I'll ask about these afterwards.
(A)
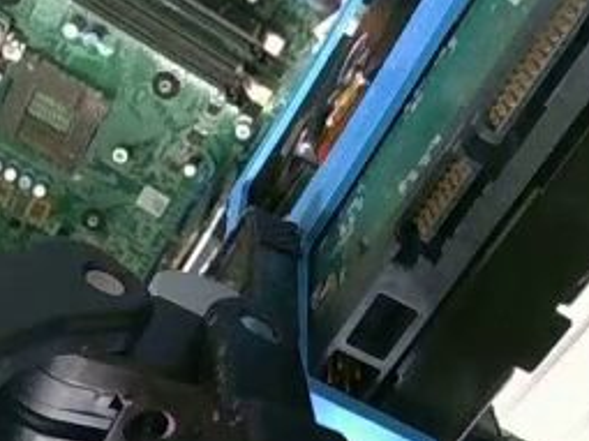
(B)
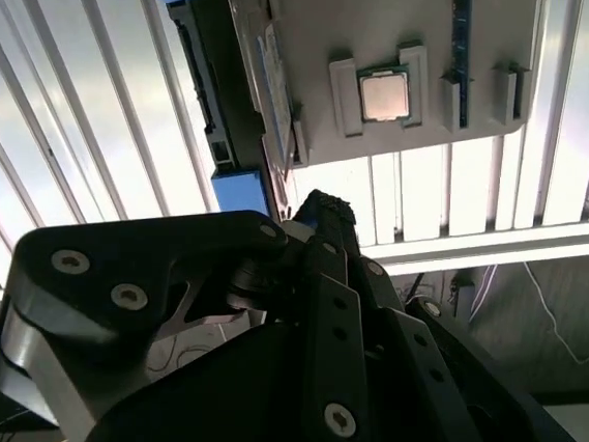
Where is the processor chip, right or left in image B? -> Right
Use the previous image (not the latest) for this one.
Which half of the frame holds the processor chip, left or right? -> Left
